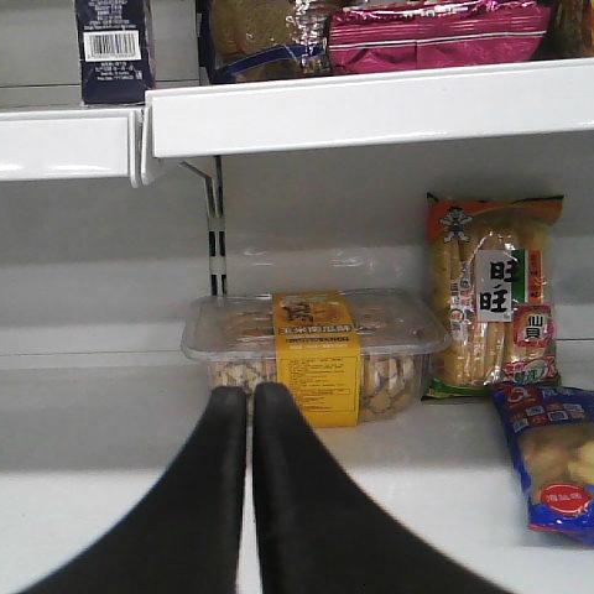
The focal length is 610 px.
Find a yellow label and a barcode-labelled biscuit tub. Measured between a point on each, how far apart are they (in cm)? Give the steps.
Yellow label: at (318, 361), depth ≈ 52.8 cm
Barcode-labelled biscuit tub: at (228, 334), depth ≈ 57.4 cm
Offset in the image plane ≈ 8.1 cm
Depth offset = 57.4 - 52.8 = 4.6 cm
Total distance = √(offset in the image plane² + depth offset²) = √(8.1² + 4.6²) = 9.3 cm
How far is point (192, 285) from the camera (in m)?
0.687
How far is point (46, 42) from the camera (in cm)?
61.4
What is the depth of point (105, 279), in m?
0.689
